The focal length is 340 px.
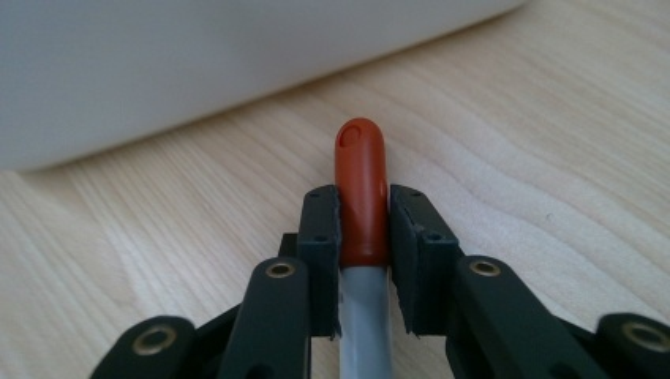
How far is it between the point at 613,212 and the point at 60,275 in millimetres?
191

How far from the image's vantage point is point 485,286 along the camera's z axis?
6.1 centimetres

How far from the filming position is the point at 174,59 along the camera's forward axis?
0.308 feet

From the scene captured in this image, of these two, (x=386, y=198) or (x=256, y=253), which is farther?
(x=256, y=253)

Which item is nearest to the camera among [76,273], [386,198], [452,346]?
[452,346]

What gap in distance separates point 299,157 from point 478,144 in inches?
2.64

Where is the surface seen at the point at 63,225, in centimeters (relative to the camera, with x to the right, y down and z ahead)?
(-9.5, 1.3, 12.0)

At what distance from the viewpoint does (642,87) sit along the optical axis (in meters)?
0.136

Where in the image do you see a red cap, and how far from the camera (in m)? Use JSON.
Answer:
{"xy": [361, 169], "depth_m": 0.094}

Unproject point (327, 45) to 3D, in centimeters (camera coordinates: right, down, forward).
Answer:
(-0.2, -4.7, 11.2)

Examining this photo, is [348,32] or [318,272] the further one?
[348,32]

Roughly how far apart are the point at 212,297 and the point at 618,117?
16.4cm

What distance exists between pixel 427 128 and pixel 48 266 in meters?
0.142

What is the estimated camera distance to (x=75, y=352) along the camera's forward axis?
10.6cm

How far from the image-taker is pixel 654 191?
121 mm

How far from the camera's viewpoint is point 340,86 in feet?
0.455

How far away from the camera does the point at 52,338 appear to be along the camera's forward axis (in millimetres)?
108

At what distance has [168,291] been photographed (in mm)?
112

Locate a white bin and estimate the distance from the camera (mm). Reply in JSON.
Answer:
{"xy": [196, 63], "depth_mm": 99}
